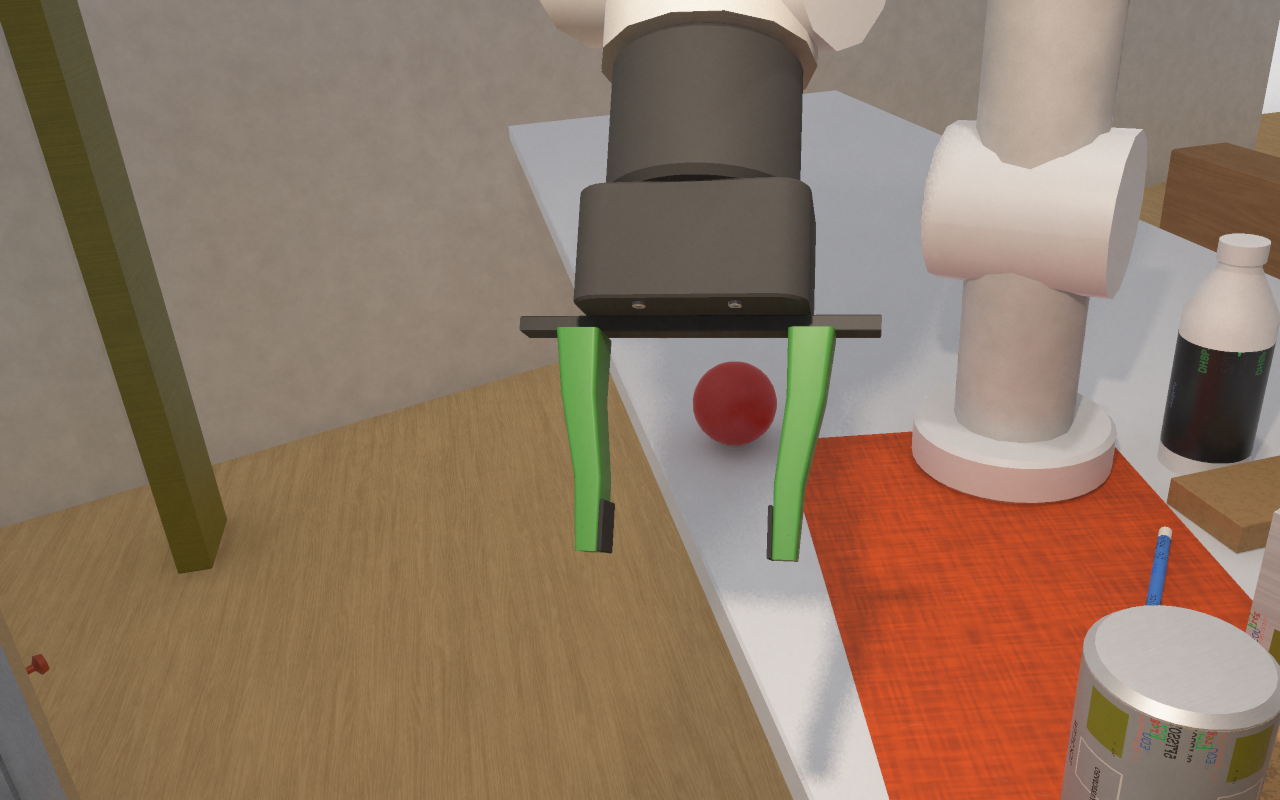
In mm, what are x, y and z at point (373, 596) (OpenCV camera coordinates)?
(-575, 424, 2234)

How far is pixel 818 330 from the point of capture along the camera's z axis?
14.18 inches

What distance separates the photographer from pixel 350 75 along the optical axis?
2.662 metres

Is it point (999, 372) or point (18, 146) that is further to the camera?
point (18, 146)

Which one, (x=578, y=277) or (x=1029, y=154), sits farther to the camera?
(x=1029, y=154)

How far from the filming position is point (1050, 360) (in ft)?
2.307

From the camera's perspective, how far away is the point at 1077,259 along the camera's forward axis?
25.42 inches

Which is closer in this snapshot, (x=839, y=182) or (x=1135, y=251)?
(x=1135, y=251)

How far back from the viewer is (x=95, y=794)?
1776mm

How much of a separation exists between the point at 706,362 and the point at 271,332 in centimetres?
209.8

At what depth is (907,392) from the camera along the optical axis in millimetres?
893

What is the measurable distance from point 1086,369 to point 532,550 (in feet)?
5.305

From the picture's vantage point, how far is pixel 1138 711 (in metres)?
0.400

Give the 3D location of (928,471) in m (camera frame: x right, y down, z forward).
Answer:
(0.212, 0.052, 0.760)

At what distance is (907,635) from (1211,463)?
0.288 meters

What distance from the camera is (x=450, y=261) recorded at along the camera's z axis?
9.789 feet

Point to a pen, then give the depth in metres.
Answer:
(1159, 567), 0.637 metres

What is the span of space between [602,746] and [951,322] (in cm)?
109.1
